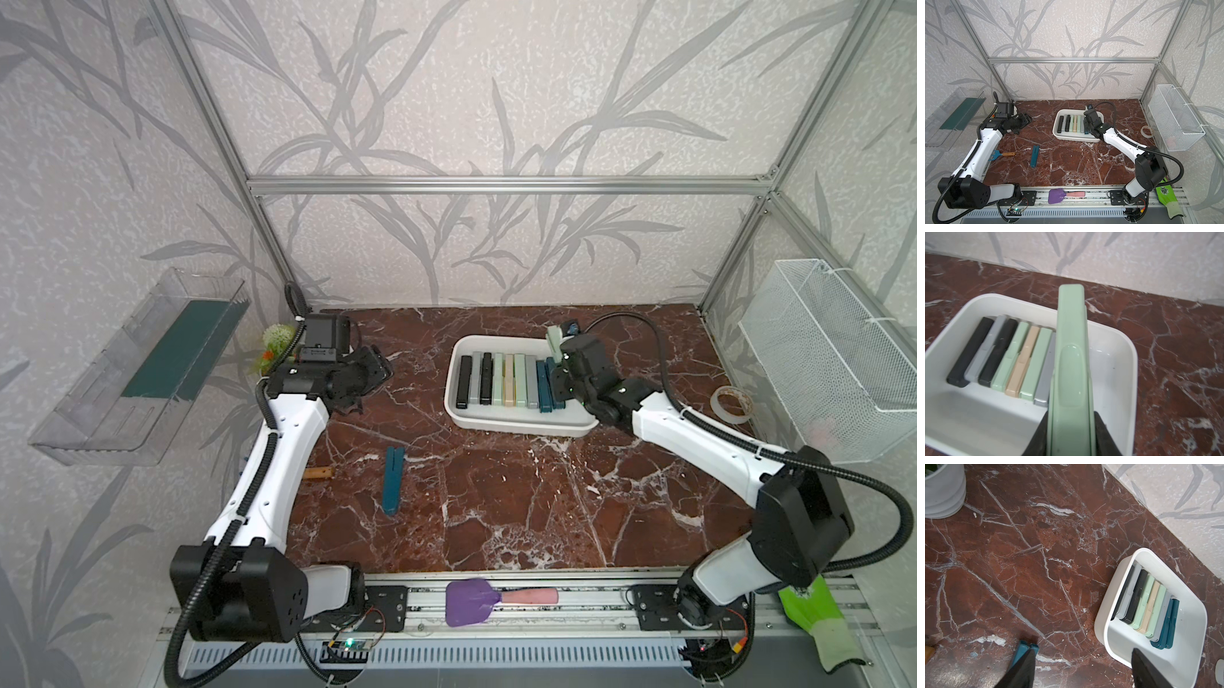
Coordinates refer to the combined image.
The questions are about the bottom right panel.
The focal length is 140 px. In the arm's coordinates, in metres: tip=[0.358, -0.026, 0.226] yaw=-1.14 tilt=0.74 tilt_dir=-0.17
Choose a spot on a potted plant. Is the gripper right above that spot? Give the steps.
Potted plant: at (932, 495)
Where the gripper would land: (1034, 615)
Offset right in the picture ≈ -0.131 m
Offset up in the picture ≈ 0.146 m
Picture right, in the arm's axes = (cos(yaw), sin(yaw)) = (cos(-1.14), sin(-1.14)) = (0.418, -0.909)
Picture up, in the arm's axes = (-sin(yaw), cos(yaw)) = (0.909, 0.418)
Move = offset right · picture right + offset up · picture up = -0.131 · (0.418, -0.909) + 0.146 · (0.909, 0.418) = (0.078, 0.180) m
Goal = tip + move = (0.358, -0.026) + (0.078, 0.180) = (0.436, 0.154) m
Length of the move = √(0.078² + 0.180²) = 0.196 m
Lined up (within 0.02 m)? 0.196 ≥ 0.02, so no
